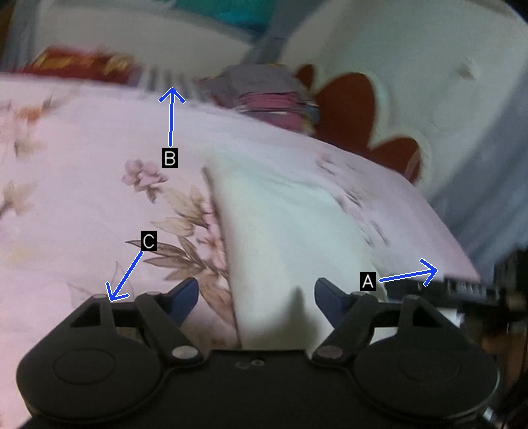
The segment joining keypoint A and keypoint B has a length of 141.8cm.
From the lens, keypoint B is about 115.9cm away.
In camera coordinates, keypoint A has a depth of 45.7cm.
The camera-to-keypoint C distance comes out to 13.8cm.
